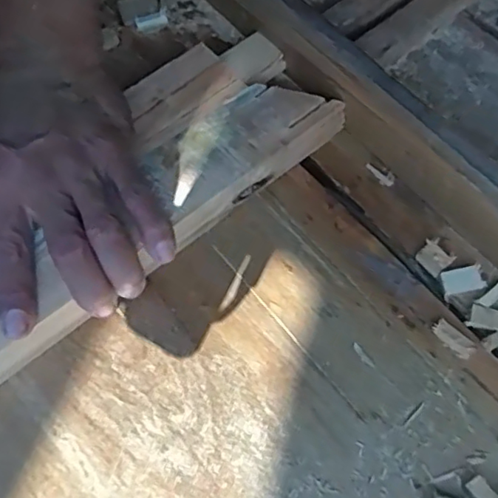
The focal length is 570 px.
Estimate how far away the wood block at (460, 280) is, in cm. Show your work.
Edges: (444, 294), (486, 281)
True span ~ 2.6 cm
Span in pixels = sqrt((486 - 444)**2 + (294 - 281)**2) = 44 px
Distance = focal length * true span / span in pixels = 570 * 2.6 / 44 = 33.7 cm
